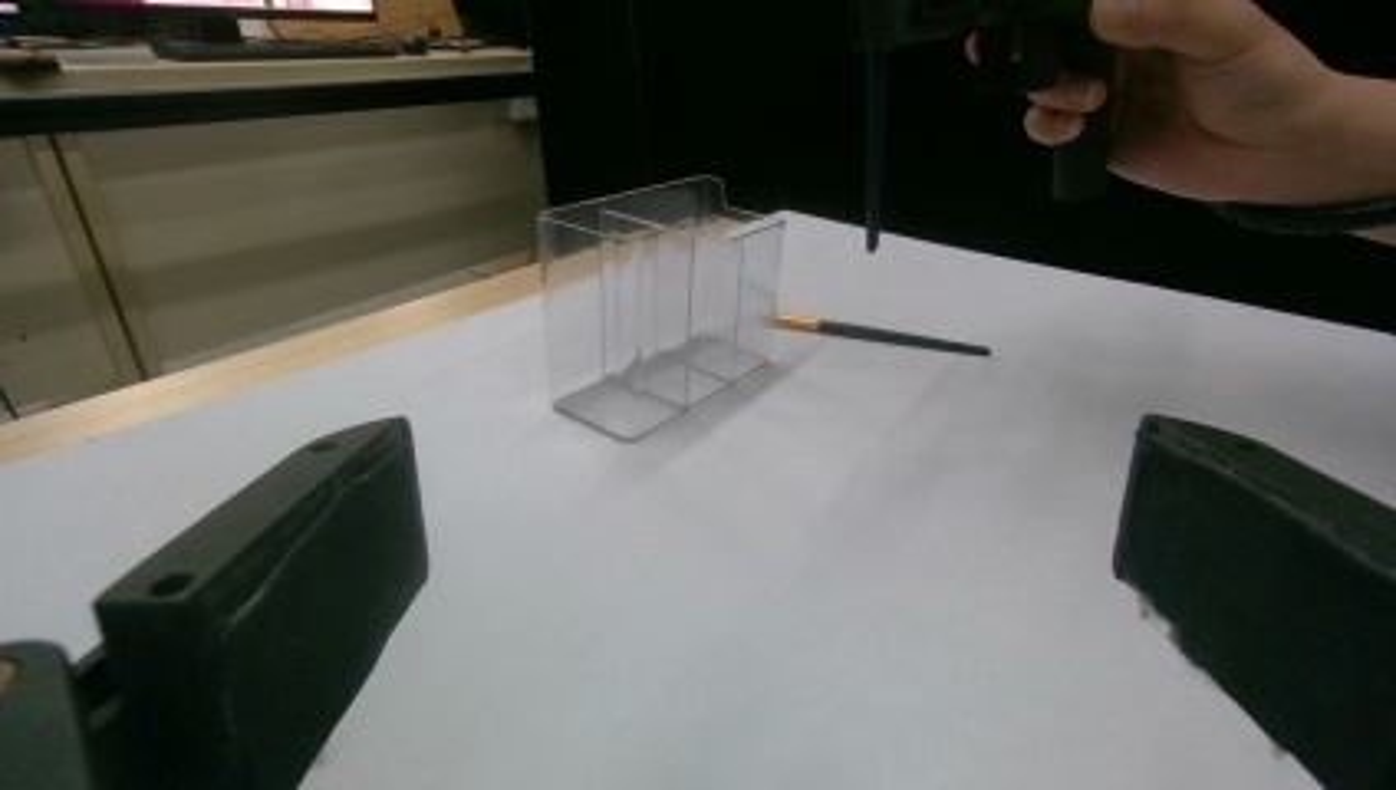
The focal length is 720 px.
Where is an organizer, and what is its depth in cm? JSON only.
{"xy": [660, 258], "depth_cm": 31.1}
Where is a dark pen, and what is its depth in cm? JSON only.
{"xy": [933, 343], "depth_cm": 45.1}
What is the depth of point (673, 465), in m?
0.327
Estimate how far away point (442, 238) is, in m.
1.739
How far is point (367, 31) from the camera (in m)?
1.720
